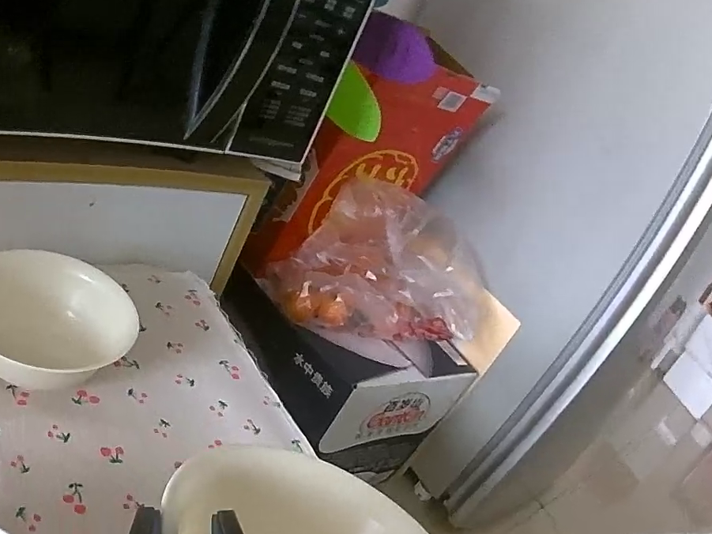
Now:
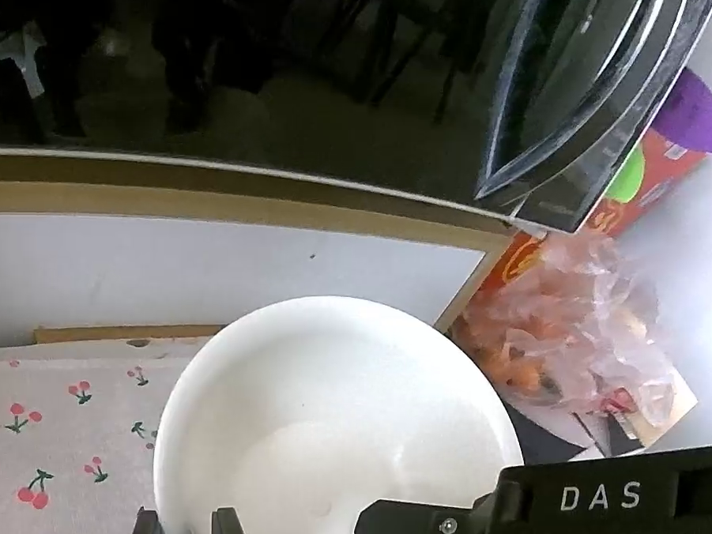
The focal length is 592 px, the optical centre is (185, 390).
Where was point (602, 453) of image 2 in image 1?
[423, 373]
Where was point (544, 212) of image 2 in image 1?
[257, 145]
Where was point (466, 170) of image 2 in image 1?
[174, 120]
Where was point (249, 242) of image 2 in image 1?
[40, 195]
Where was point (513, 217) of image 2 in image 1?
[229, 152]
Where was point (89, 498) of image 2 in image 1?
out of view
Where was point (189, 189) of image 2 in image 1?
out of view
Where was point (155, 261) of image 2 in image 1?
out of view
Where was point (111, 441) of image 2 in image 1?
out of view
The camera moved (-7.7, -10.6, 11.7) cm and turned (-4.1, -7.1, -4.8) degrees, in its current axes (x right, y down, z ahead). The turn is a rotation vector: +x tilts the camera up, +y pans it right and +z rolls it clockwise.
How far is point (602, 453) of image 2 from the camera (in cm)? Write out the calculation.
Same point in image 1: (423, 373)
Lens distortion: too large to triangulate
Depth ≈ 50.9 cm
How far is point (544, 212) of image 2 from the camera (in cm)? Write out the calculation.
Same point in image 1: (257, 145)
Lens distortion: too large to triangulate
Depth ≈ 27.6 cm
